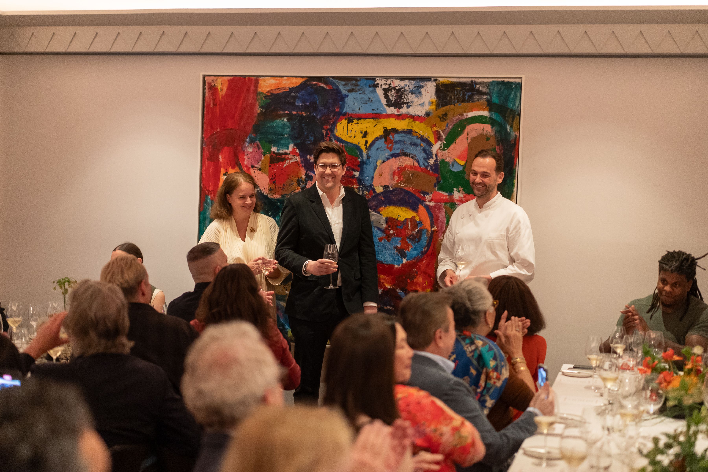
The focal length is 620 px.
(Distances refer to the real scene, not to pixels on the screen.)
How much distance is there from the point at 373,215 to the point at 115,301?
2.74 metres

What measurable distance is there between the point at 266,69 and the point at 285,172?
2.68ft

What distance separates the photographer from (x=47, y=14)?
4805 millimetres

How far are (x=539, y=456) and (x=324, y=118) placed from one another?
3239 mm

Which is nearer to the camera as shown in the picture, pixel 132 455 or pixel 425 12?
pixel 132 455

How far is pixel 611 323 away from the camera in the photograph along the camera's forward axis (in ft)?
14.9

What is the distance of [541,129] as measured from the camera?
4.55 metres

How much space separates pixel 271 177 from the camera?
4.76 metres

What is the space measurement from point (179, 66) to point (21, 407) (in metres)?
4.27

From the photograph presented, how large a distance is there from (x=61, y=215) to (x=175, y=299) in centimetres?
233

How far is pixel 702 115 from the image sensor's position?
4.41 meters

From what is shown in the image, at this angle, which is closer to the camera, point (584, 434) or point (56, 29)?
point (584, 434)

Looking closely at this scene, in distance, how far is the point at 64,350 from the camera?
2986 millimetres

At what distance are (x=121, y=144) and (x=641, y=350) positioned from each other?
404 cm

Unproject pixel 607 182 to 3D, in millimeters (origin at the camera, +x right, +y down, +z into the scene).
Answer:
(1840, -385, 4523)

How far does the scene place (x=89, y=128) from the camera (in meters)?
5.04

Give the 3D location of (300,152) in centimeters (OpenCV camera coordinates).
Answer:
(-41, -64, 474)

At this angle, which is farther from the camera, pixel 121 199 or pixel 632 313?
pixel 121 199

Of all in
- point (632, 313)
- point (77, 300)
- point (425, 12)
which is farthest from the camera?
point (425, 12)

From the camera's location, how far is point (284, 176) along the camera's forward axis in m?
4.74

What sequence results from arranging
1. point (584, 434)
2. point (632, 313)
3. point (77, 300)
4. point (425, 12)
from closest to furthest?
point (584, 434), point (77, 300), point (632, 313), point (425, 12)

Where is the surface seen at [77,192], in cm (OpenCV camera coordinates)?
(-225, -35, 507)

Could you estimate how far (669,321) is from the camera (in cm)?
380
